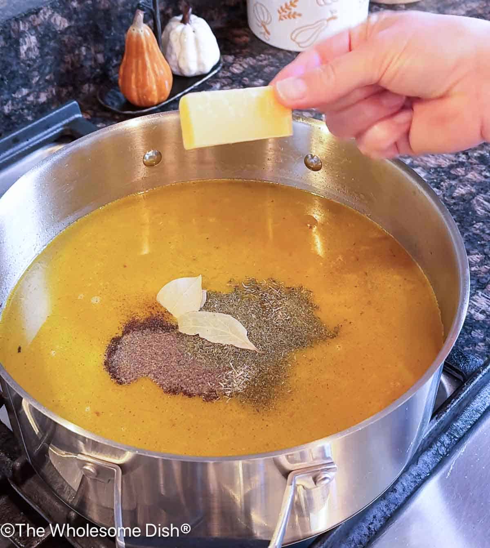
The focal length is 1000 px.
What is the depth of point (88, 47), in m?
0.846
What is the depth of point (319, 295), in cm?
74.3
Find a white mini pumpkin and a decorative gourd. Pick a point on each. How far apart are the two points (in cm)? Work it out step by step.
White mini pumpkin: pixel (190, 45), depth: about 86.3 cm
Decorative gourd: pixel (144, 67), depth: about 82.1 cm
Difference in the image plane: about 4.5 cm
Depth difference = 86.3 - 82.1 = 4.2 cm
Distance = sqrt(difference in the image plane^2 + depth difference^2) = sqrt(4.5^2 + 4.2^2) = 6.2 cm
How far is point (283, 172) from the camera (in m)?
0.823
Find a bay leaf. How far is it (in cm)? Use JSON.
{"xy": [215, 328], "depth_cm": 70.5}
